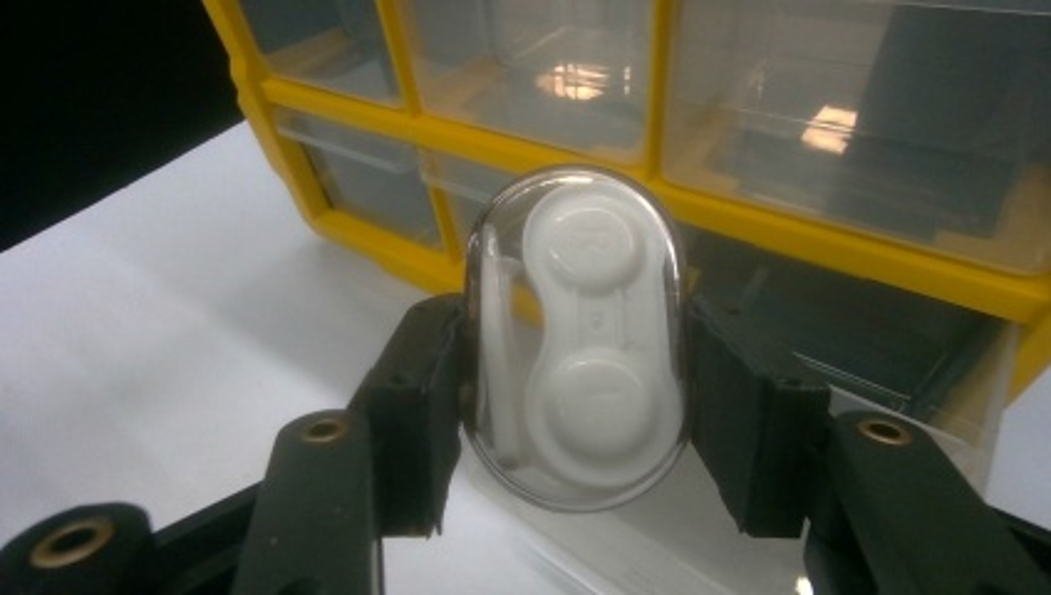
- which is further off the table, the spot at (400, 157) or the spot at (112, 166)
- The spot at (400, 157) is higher.
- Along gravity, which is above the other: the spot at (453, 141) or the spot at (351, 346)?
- The spot at (453, 141) is higher.
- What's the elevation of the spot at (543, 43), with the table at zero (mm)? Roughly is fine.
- Its height is 161mm.
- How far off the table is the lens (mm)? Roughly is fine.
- The camera is at 241mm.
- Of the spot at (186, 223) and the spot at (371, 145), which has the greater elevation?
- It's the spot at (371, 145).
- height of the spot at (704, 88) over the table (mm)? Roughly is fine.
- It's 157mm up.
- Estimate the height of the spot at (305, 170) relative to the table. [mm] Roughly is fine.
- Its height is 56mm.
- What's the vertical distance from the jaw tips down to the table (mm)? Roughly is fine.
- The drop is 154mm.
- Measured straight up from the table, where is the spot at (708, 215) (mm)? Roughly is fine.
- It's 115mm up.
